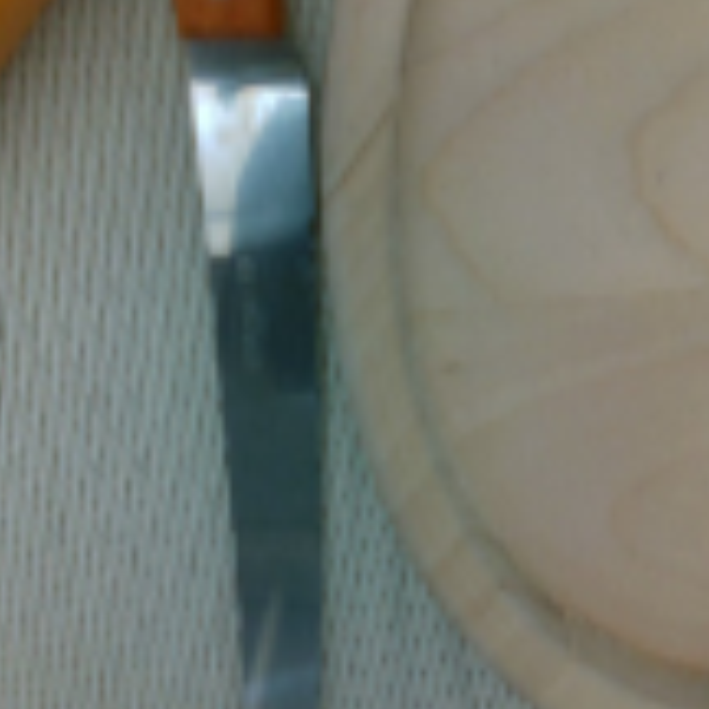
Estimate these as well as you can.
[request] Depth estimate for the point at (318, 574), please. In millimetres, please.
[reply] About 126mm.
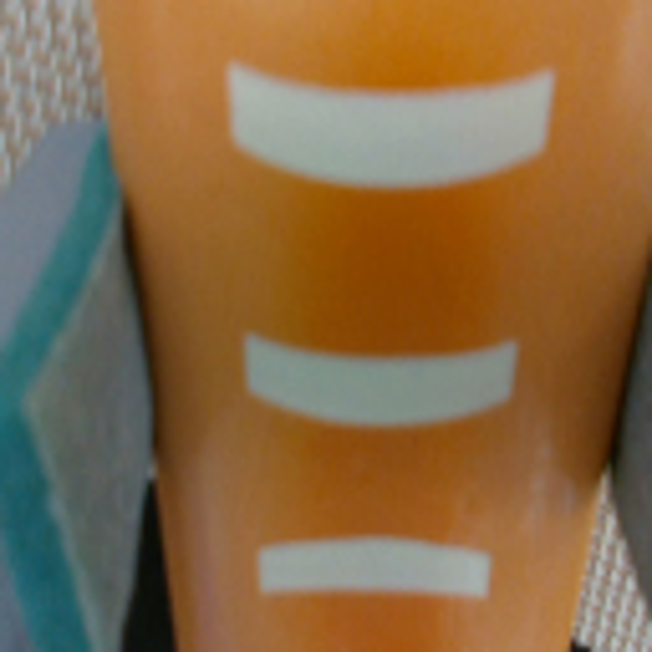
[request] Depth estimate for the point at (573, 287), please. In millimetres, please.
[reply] About 56mm.
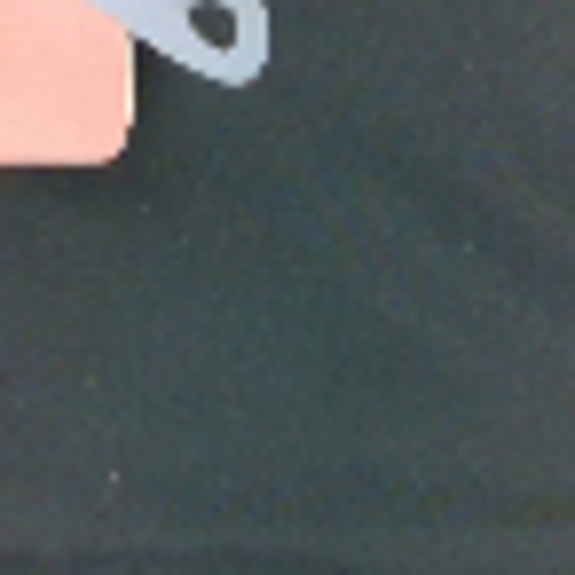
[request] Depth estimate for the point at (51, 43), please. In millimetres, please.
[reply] About 261mm.
